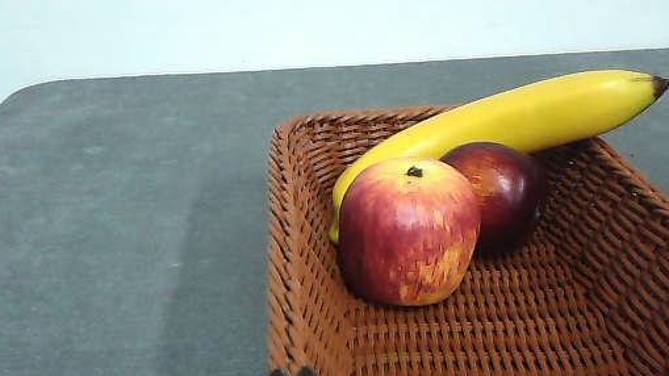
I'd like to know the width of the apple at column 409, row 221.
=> 0.067 meters
